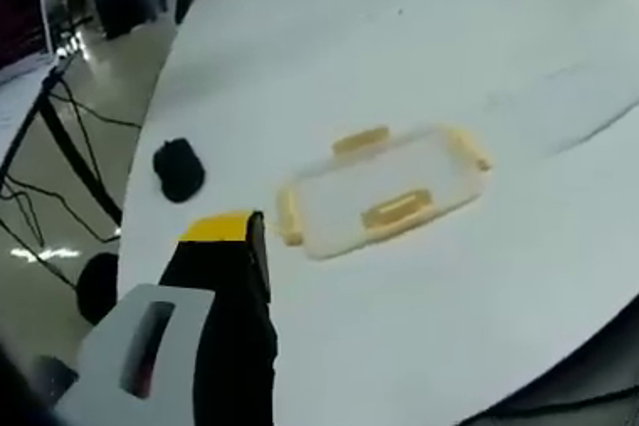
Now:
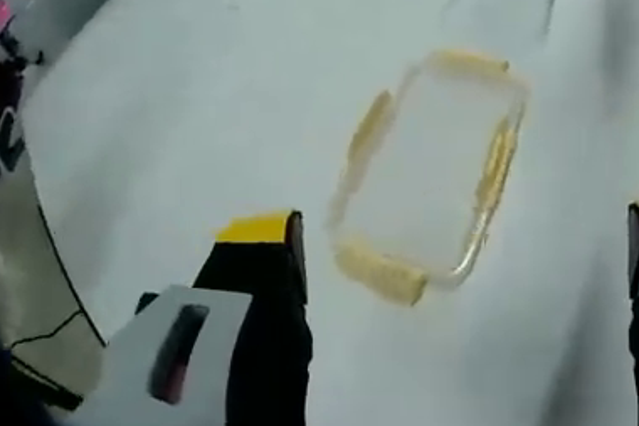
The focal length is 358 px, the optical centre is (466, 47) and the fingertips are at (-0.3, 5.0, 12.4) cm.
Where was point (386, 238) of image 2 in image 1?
[308, 206]
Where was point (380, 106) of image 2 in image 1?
[375, 136]
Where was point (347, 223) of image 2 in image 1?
[300, 184]
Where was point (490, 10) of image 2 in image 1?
[528, 118]
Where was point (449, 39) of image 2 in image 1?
[474, 123]
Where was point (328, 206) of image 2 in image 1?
[298, 172]
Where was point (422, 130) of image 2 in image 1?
[390, 169]
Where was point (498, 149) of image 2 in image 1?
[405, 204]
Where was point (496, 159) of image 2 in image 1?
[397, 209]
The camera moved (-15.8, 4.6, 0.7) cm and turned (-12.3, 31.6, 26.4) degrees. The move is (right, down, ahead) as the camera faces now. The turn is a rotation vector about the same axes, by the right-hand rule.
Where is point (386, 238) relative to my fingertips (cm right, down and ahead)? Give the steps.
Same point in image 1: (308, 206)
Lens distortion: noticeable, but triangulation still works here
Without the rotation = (308, 206) rotated by (12.3, -31.6, -26.4) degrees = (132, 290)
Disparity in x = 132 − 386 = -254 px
Pixels from centre = 132 − 466 = -334 px
Depth = (focal length × move right − pixels from centre × move ahead) ÷ disparity = (358 × (-15.8) − (-334) × 0.7) ÷ (-254) = (-5656.4 − (-233.8)) ÷ (-254) = -5422.6 ÷ (-254) = 21.3 cm
Right of the camera ≈ -5.4 cm
Down from the camera ≈ 12.9 cm
Offset = (right, down, depth) − fingertips = (-5.4, 12.9, 21.3) − (-0.3, 5.0, 12.4) = (-5.1, 7.9, 8.9) cm
If I closed now, would that point be between the fingertips? no
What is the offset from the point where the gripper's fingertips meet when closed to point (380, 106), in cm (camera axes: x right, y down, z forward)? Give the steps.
Same point in image 1: (375, 136)
Lens distortion: small
Without the rotation = (375, 136) rotated by (12.3, -31.6, -26.4) degrees = (174, 166)
Disparity in x = 174 − 380 = -206 px
Pixels from centre = 174 − 466 = -292 px
Depth = (focal length × move right − pixels from centre × move ahead) ÷ disparity = (358 × (-15.8) − (-292) × 0.7) ÷ (-206) = (-5656.4 − (-204.4)) ÷ (-206) = -5452 ÷ (-206) = 26.5 cm
Right of the camera ≈ -6.5 cm
Down from the camera ≈ 4.6 cm
Offset = (right, down, depth) − fingertips = (-6.5, 4.6, 26.5) − (-0.3, 5.0, 12.4) = (-6.2, -0.4, 14.1) cm
If I closed now, would that point be between the fingertips? no
